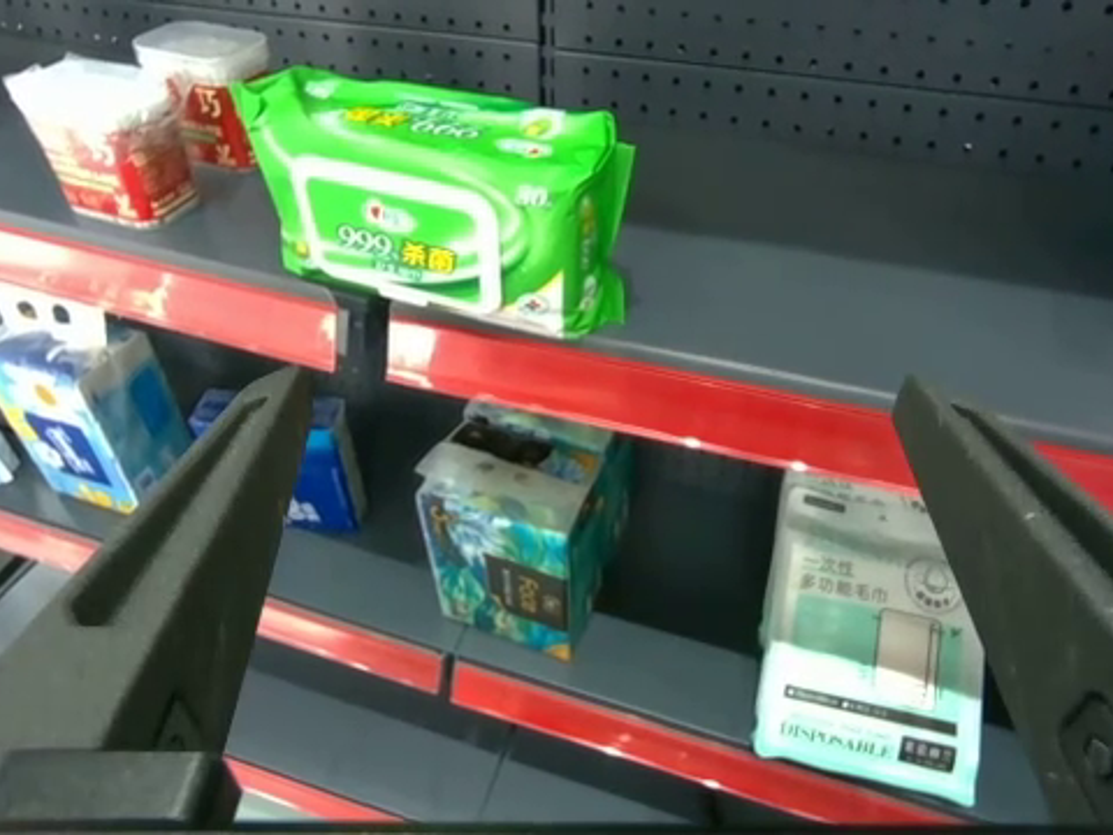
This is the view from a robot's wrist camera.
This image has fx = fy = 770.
<question>Across, is the green wipes pack located at 446,189 bigger than 170 millimeters? Yes or no?</question>
<answer>no</answer>
<question>Compute the real length of the green wipes pack located at 446,189. (in mm) Number only.</question>
<answer>182</answer>
<question>Quick check: how far is the green wipes pack located at 446,189 from the red edge strip located at 307,799 in mm? Number only.</question>
<answer>875</answer>
